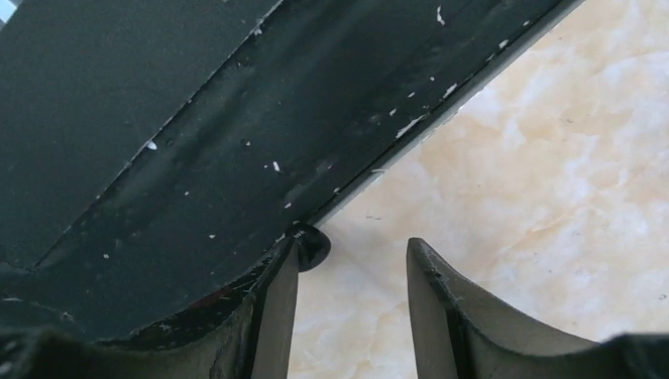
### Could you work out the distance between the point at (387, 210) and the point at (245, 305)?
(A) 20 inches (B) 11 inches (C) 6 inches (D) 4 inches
(D) 4 inches

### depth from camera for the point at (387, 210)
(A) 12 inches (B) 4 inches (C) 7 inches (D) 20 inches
(C) 7 inches

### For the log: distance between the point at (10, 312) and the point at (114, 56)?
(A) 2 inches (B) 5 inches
(B) 5 inches

